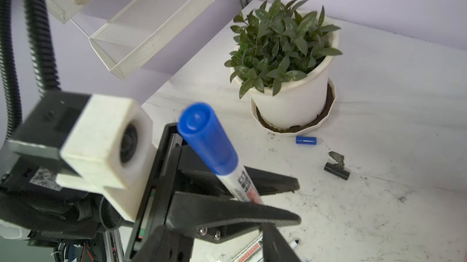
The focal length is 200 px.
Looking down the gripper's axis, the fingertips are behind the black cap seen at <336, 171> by 185 millimetres.
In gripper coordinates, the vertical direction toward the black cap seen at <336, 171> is down.
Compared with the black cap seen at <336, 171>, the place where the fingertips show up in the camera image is lower.
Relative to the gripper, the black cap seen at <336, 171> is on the right.
